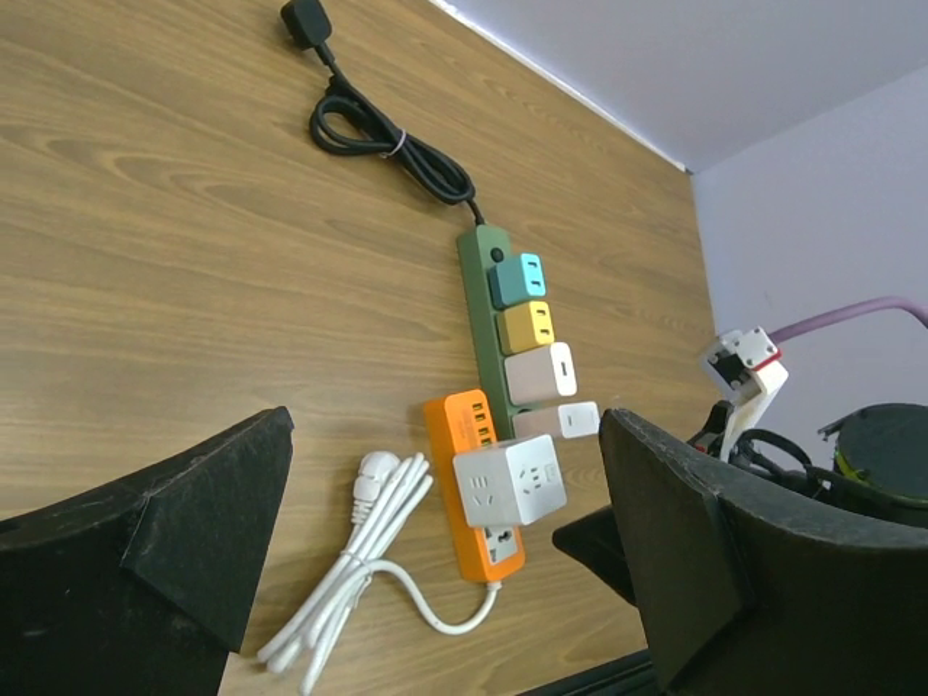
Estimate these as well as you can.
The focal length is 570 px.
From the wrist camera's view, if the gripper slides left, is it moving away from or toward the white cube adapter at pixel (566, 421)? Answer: Away from
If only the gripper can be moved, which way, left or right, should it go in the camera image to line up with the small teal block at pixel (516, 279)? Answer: Right
